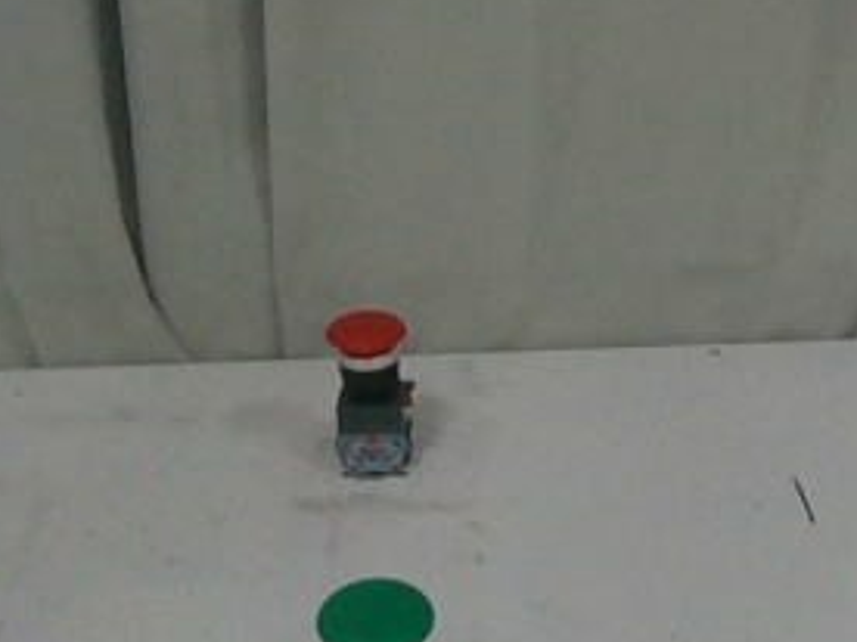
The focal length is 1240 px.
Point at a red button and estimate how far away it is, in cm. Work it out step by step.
Location: (371, 330)
Edges: (327, 336), (405, 336)
Apparent size = 405 - 327 = 78 px
Actual size ≈ 3.7 cm
Distance from the camera = focal length · actual size / apparent size = 1240 · 3.7 / 78 = 58.8 cm
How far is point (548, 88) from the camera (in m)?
0.62
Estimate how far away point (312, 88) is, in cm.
61.1
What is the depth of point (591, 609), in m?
0.53
